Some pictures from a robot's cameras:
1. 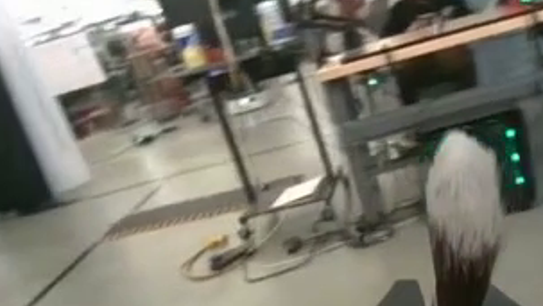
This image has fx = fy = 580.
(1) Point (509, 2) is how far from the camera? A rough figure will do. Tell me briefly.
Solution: Its depth is about 9 feet.
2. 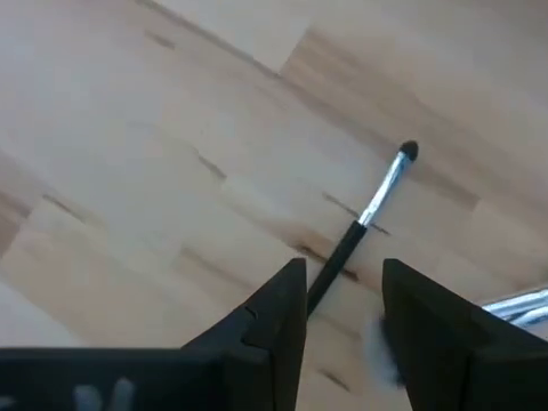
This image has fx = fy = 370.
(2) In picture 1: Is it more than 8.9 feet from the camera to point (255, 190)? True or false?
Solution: True
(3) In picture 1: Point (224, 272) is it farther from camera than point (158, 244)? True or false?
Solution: False
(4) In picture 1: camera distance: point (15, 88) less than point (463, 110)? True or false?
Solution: False
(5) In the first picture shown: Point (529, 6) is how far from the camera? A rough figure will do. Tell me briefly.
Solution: About 9 feet from the camera.
